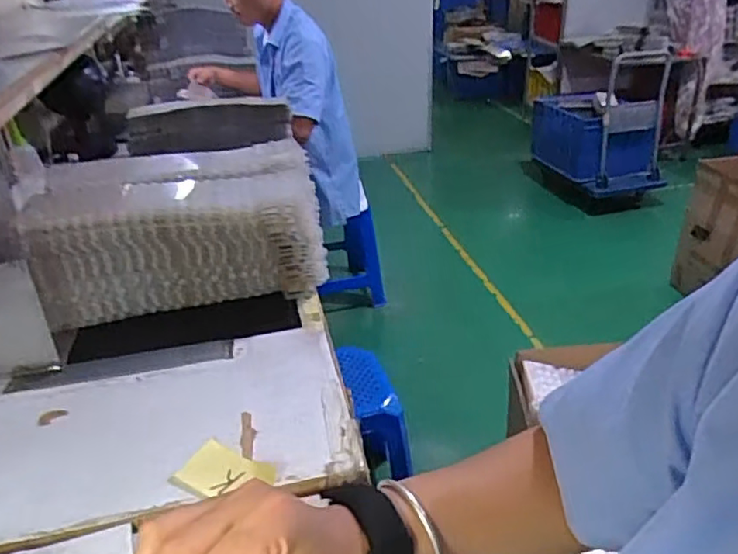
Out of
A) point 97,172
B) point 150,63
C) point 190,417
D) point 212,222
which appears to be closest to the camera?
point 190,417

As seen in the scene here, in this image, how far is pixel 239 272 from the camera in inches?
39.79

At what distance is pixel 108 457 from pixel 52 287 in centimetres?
33.1

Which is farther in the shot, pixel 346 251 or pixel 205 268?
pixel 346 251

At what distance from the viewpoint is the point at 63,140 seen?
73.00 inches

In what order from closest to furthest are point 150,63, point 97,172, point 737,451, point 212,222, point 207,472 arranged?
point 737,451 → point 207,472 → point 212,222 → point 97,172 → point 150,63

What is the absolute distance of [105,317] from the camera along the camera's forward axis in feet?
3.221

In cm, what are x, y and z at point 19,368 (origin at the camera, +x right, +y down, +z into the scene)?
(-49.4, 12.9, 88.6)

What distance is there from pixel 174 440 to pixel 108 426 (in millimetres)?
94

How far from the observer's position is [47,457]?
744 mm

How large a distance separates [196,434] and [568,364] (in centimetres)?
79.0

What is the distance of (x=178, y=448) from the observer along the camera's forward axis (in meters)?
0.740

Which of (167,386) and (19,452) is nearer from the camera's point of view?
(19,452)

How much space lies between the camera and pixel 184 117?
1.714 m

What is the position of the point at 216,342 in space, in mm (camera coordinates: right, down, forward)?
(-229, 99, 923)

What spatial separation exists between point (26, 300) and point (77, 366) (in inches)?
4.66

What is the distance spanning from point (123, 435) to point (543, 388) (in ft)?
2.566

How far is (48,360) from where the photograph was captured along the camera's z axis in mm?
894

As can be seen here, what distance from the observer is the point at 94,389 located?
33.54 inches

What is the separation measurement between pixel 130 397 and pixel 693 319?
0.751 metres

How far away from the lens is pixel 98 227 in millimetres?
935

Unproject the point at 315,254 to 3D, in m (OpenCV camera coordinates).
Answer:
(-0.088, -0.037, 0.999)

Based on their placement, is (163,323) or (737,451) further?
(163,323)
